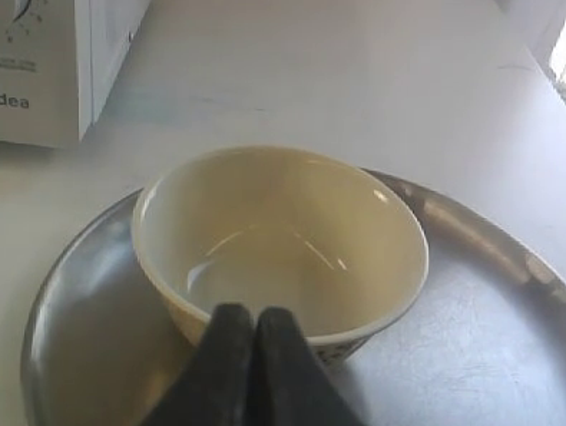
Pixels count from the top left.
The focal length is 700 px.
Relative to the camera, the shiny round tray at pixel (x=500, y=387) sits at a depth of 0.335 m.
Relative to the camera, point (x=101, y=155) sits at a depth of 0.437 m.
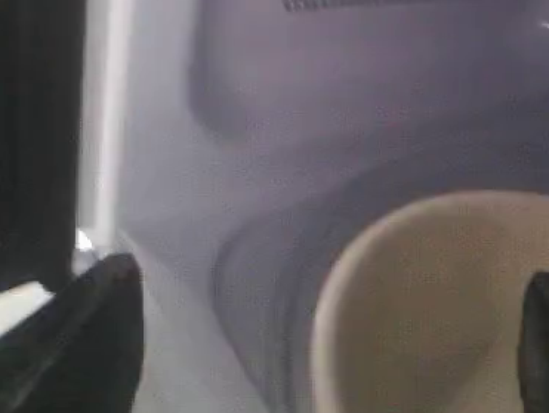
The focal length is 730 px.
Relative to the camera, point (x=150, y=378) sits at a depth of 0.280 m.
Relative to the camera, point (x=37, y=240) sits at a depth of 0.325 m.
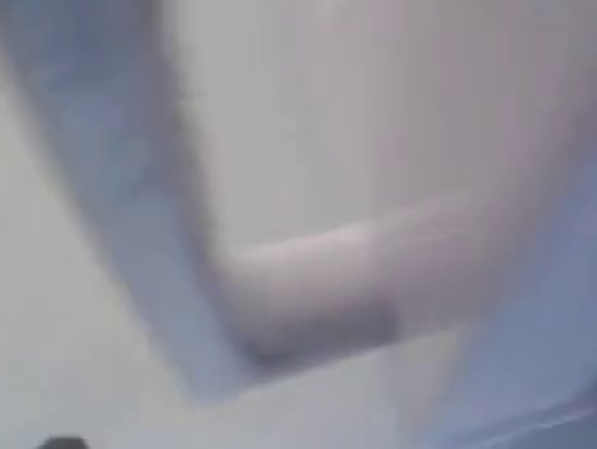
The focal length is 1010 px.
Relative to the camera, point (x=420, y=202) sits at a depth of 0.226 m.
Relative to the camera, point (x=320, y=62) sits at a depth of 0.242 m.
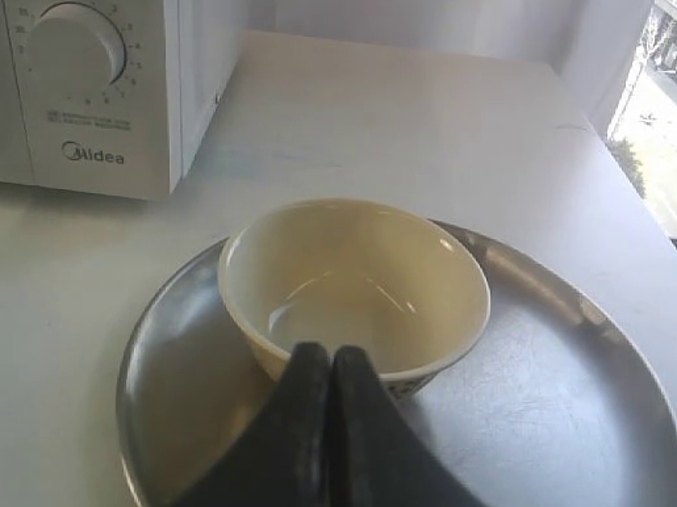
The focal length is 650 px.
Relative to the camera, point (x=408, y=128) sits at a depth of 0.577 m.
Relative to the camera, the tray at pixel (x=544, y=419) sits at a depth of 0.331 m.
